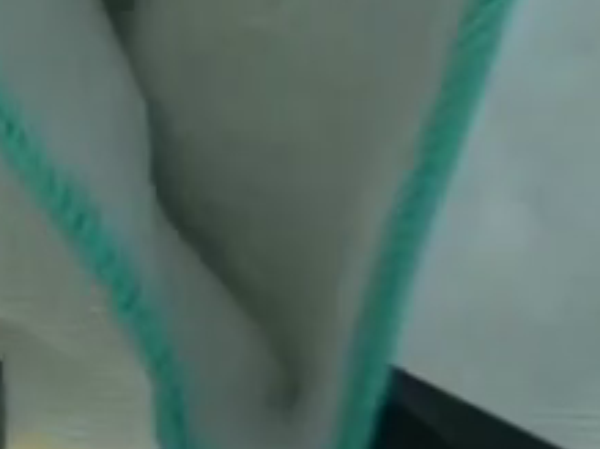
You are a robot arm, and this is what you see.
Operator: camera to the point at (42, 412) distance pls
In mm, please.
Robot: 159 millimeters
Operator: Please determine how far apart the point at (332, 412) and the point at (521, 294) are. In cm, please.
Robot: 11.8 centimeters
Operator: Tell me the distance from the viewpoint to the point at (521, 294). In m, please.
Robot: 0.213 meters
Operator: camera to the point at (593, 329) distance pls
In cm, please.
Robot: 21.4 centimeters
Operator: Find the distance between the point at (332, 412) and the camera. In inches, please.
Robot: 4.1 inches
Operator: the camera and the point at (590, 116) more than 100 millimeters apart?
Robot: yep
